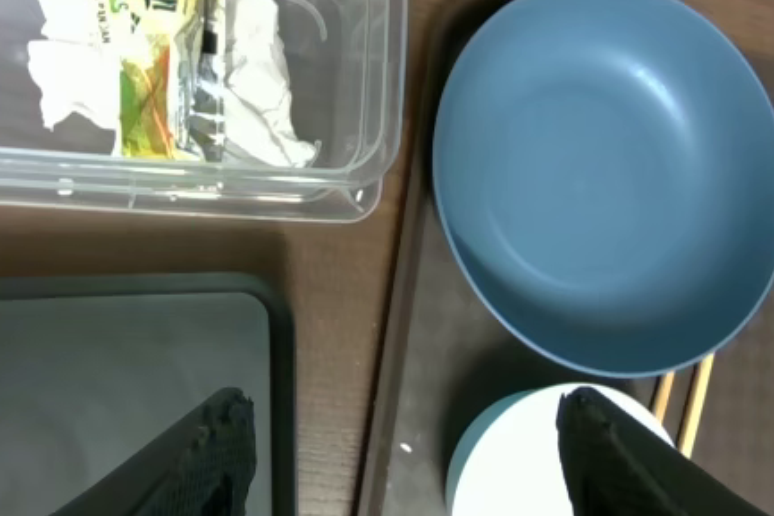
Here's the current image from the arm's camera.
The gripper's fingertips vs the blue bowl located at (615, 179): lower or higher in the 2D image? lower
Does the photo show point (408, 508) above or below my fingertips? below
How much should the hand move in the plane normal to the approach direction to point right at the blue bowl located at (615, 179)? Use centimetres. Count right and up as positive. (12.5, -5.9)
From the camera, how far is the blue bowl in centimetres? 33.9
